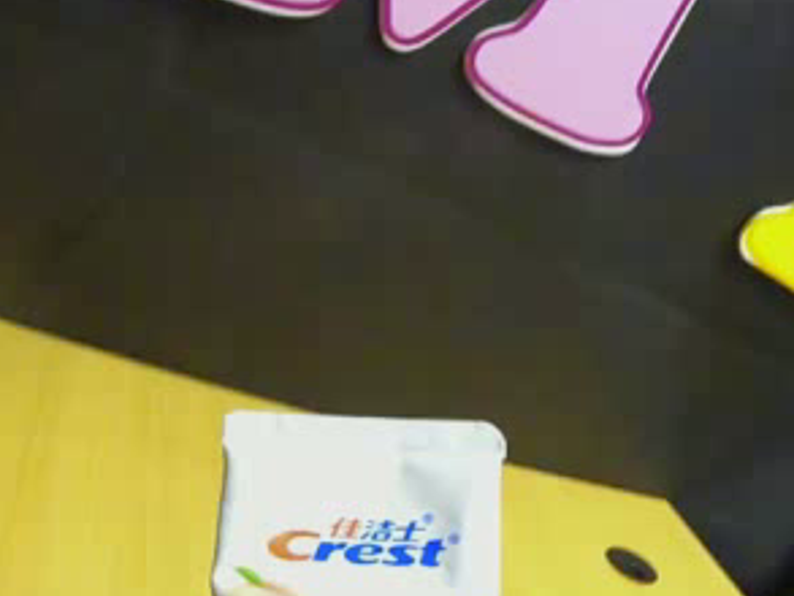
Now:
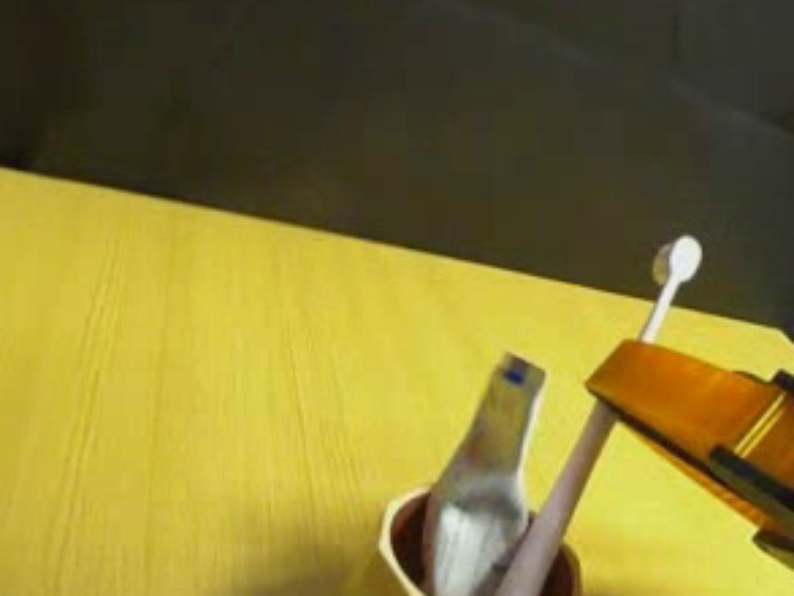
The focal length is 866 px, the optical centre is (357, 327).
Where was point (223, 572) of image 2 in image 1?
out of view
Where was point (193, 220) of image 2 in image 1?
[65, 357]
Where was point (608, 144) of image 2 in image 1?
[495, 312]
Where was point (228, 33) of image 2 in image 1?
[118, 173]
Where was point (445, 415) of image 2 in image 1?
hidden
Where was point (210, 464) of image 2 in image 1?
out of view
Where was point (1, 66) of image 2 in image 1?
out of view
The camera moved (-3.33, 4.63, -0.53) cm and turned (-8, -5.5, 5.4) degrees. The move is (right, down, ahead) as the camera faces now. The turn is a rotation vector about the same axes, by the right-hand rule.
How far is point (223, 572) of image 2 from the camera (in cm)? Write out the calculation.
Same point in image 1: out of view, so can't triangulate
Depth ≈ 36.2 cm
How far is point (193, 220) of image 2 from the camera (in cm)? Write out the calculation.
Same point in image 1: (65, 357)
Lens distortion: too large to triangulate
Depth ≈ 63.5 cm
